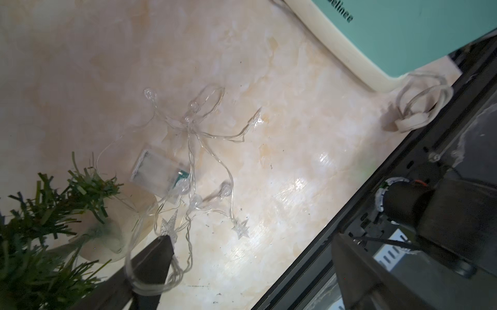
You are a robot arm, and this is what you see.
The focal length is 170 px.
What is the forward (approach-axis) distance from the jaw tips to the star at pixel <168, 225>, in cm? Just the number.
13.3
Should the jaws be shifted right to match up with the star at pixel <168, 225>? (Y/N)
N
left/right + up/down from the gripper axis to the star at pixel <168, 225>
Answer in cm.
13.0 left and 13.9 down
